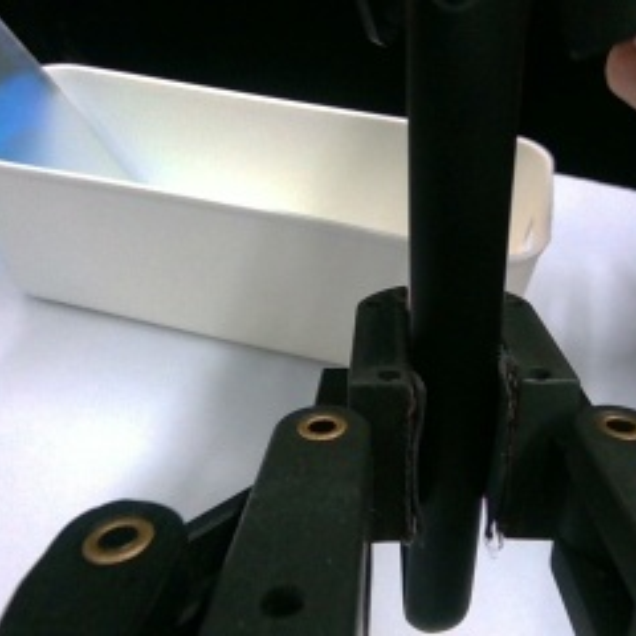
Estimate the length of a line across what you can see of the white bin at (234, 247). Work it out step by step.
Actual span ≈ 12.6 cm
Edge pixels: (148, 321), (187, 85)
Apparent span = √((187 - 148)² + (321 - 85)²) = 239 px
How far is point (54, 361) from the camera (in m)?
0.289
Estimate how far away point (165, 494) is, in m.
0.245
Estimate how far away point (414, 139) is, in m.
0.071
